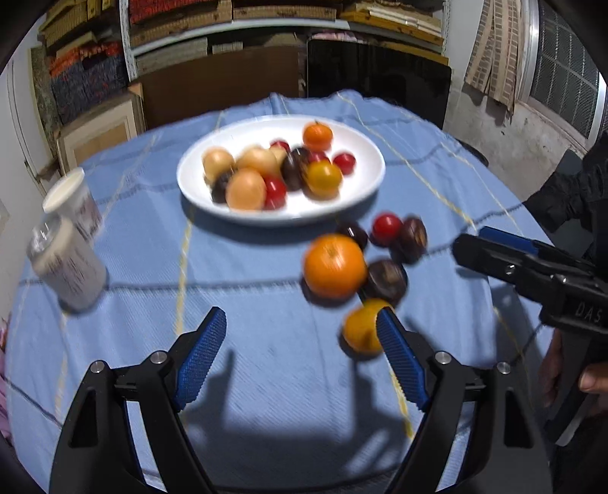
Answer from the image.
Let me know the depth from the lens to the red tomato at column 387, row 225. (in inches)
The camera depth at the red tomato at column 387, row 225 is 8 inches.

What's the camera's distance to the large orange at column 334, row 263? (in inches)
From the viewpoint of this photo, the large orange at column 334, row 263 is 6 inches away.

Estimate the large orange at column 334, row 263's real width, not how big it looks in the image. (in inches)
A grasp on the large orange at column 334, row 263 requires a jaw opening of about 2 inches.

